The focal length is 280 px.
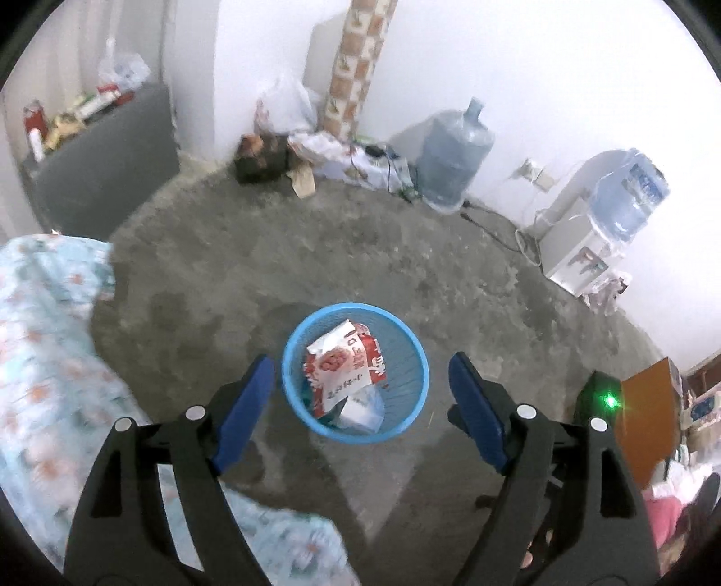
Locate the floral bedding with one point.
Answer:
(45, 343)

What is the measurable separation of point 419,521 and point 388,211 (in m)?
1.00

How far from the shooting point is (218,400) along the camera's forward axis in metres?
0.08

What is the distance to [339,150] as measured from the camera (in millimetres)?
989

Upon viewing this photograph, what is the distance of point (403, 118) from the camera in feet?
3.49

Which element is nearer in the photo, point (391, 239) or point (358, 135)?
point (391, 239)

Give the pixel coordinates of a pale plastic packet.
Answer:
[362,408]

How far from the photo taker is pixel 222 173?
93.1cm

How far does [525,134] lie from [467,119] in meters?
0.31

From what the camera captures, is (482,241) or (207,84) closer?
(207,84)

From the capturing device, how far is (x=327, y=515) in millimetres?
456

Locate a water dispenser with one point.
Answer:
(581, 244)

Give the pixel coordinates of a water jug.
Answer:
(452, 158)

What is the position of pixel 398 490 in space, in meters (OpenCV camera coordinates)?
(0.084, 0.479, 0.520)

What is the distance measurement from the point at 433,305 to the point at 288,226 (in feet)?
1.72

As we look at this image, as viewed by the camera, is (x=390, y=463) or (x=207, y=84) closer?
(x=390, y=463)

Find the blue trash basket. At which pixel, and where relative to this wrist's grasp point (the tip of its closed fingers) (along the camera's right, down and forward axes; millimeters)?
(293, 361), offset (-117, 91, 318)

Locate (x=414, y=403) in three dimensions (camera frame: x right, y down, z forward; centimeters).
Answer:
(8.8, 19.7, 43.5)

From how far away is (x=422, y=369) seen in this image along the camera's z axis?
18.30 inches

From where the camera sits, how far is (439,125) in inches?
35.01

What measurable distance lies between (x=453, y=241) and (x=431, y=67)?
744 mm

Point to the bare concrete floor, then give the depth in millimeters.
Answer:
[361,253], 868 millimeters

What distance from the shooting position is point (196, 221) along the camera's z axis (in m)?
0.78
